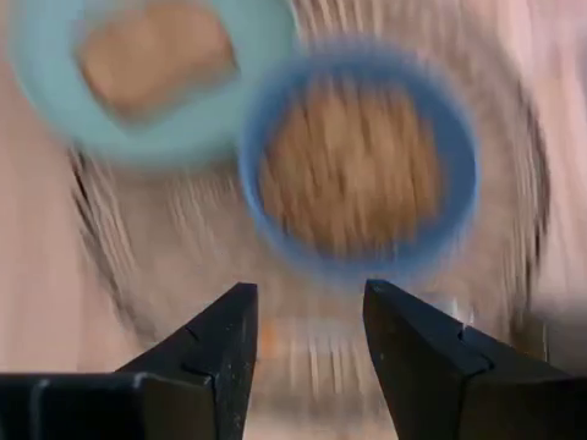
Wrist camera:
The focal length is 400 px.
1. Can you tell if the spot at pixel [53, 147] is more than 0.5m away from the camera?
No.
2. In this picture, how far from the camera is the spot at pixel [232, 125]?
30.2cm.
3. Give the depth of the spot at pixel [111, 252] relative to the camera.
27.1cm.
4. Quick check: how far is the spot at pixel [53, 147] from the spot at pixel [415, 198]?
26.0cm.
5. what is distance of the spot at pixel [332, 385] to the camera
28.5cm.
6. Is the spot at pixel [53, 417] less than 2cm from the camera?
No.
